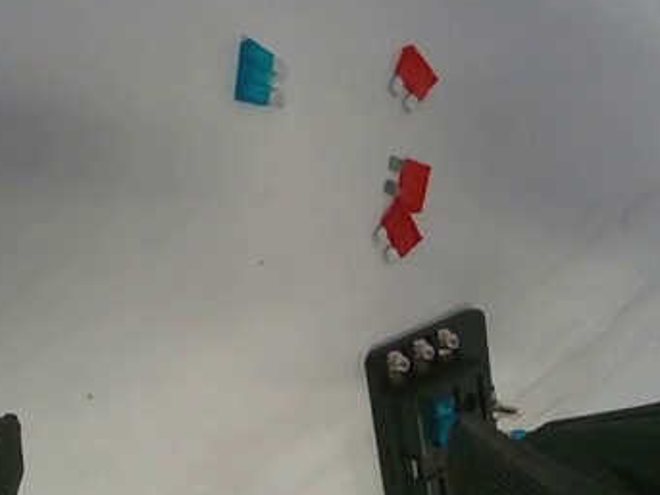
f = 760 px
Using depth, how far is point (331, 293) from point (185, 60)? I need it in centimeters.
9.4

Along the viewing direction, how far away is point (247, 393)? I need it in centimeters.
24.3

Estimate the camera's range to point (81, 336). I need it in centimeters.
20.2

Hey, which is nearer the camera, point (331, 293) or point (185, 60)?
point (185, 60)

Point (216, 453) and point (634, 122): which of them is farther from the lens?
point (634, 122)

